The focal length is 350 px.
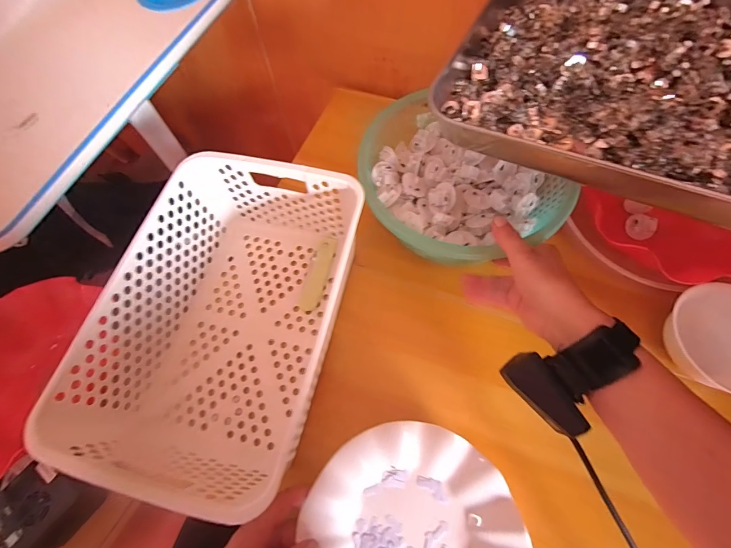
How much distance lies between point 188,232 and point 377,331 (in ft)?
0.812

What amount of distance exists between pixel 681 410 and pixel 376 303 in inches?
11.00

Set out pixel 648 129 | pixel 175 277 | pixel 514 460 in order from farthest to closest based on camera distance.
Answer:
pixel 175 277, pixel 514 460, pixel 648 129

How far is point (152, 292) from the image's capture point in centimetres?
36.9

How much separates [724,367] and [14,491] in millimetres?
735

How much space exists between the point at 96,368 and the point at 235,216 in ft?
0.749

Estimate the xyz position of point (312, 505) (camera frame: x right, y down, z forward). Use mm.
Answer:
(-46, 202, 305)

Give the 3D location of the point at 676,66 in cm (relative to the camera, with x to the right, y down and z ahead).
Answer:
(22.7, -15.2, 25.5)

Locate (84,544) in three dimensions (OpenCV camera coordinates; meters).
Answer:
(-0.310, 0.299, 0.386)

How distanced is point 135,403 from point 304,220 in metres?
0.273

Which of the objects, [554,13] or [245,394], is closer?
[554,13]

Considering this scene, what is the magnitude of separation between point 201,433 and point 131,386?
0.286 ft

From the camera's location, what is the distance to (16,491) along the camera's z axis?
1.198 feet

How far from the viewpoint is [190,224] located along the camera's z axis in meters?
0.405

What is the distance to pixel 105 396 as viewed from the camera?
33.4 centimetres

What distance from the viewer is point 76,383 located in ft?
0.994

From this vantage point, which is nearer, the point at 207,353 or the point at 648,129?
the point at 648,129

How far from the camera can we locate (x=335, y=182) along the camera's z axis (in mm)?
364

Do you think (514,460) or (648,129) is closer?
(648,129)

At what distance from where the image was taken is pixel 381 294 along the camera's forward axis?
426 mm

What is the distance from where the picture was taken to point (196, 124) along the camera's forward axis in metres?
0.881

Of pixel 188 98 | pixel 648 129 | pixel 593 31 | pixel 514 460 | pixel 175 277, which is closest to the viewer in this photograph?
pixel 648 129

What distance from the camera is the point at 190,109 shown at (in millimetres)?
843
